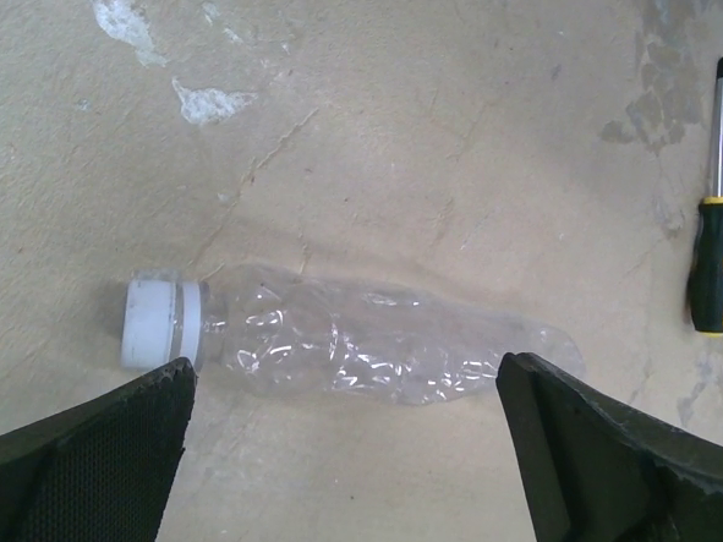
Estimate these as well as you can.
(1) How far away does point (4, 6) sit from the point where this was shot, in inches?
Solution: 6.5 in
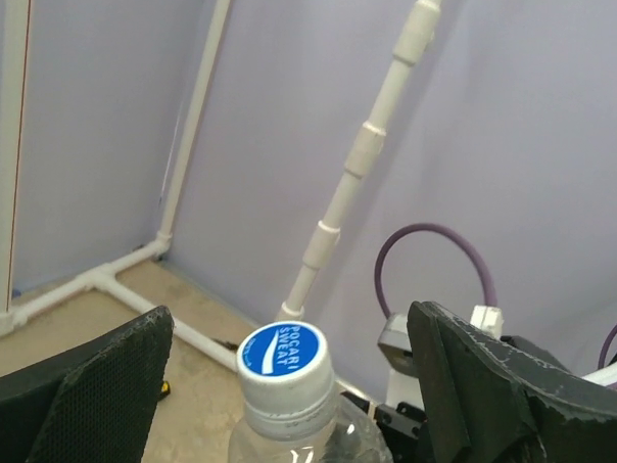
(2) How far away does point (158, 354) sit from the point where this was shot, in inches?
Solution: 5.2 in
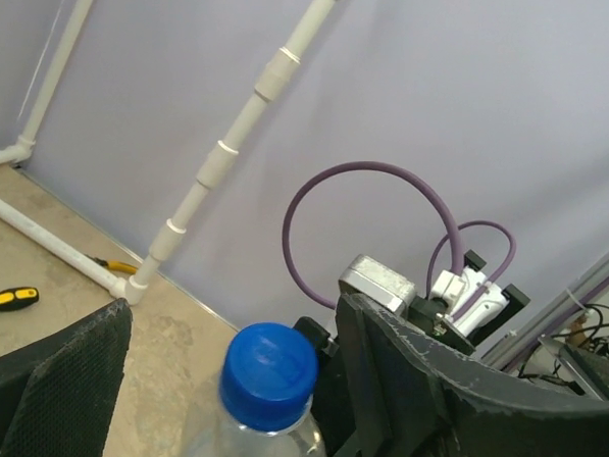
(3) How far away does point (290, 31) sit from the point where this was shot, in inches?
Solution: 28.6 in
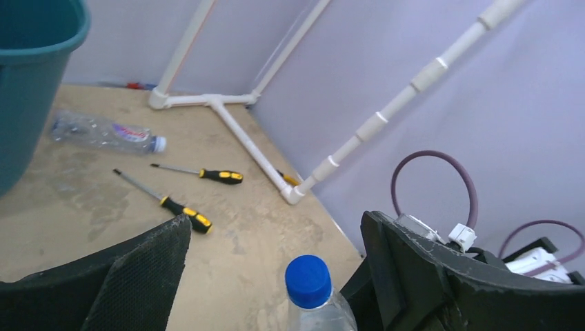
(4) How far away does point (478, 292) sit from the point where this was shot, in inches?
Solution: 2.4 in
